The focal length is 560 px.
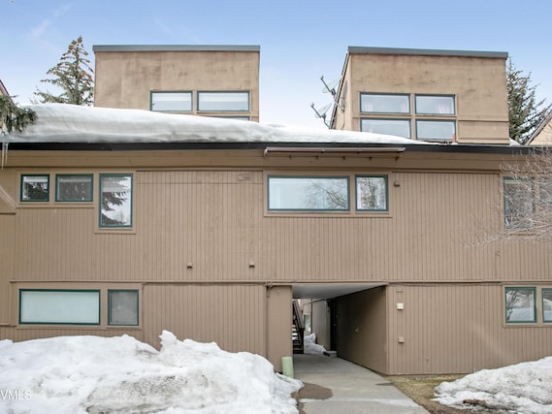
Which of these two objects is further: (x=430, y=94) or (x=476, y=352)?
(x=430, y=94)

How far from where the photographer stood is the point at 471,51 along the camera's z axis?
15410 millimetres

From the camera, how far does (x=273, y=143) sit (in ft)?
36.3

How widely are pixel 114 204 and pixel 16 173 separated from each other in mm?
2139

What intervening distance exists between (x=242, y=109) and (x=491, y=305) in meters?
7.91

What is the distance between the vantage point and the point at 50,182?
1156cm

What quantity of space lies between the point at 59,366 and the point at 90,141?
14.9 ft

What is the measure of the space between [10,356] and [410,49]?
1217 centimetres

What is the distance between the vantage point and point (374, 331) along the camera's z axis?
40.8ft

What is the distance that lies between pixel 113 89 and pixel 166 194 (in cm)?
518

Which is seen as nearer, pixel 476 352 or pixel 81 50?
pixel 476 352

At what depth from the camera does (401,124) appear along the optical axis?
14.9 metres

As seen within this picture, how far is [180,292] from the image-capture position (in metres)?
11.4

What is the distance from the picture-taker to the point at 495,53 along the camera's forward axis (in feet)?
50.8

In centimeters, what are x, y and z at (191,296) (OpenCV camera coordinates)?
(-172, 182, 1140)

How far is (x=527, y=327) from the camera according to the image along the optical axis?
463 inches

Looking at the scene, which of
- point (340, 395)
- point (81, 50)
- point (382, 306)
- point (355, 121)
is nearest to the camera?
point (340, 395)

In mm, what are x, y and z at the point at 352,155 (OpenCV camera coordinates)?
(1568, -1053, 11481)

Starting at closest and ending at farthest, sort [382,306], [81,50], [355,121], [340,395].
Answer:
[340,395] < [382,306] < [355,121] < [81,50]

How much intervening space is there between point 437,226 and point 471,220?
758mm

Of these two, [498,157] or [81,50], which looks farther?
[81,50]

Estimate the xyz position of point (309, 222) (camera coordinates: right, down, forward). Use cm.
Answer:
(70, 32, 1161)

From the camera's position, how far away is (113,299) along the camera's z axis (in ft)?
37.5
